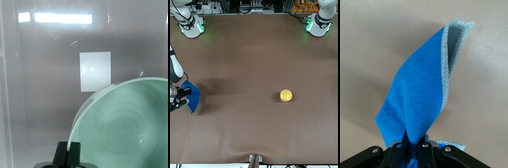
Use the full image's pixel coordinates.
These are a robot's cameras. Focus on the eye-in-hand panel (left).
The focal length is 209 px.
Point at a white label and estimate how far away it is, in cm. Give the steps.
Location: (94, 71)
Opposite edges: (79, 72), (111, 71)
Size in pixels = √((111 - 79)² + (72 - 71)²) = 32 px
Actual size ≈ 3.6 cm
Depth = focal length · actual size / size in pixels = 209 · 3.6 / 32 = 23.5 cm
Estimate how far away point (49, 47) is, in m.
0.235
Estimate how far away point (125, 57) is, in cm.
23.7
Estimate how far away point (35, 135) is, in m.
0.259
